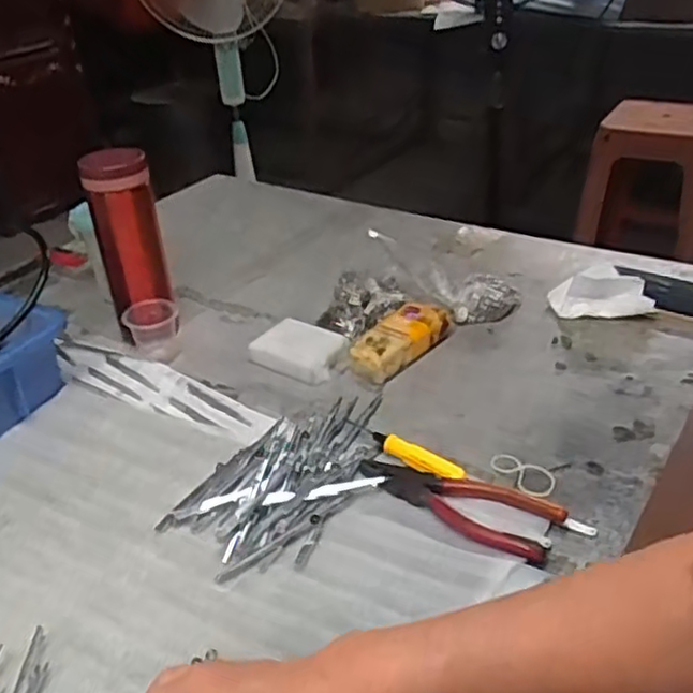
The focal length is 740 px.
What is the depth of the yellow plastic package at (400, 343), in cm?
71.1
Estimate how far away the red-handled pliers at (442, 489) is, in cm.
52.5
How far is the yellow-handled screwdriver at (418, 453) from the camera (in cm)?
58.4
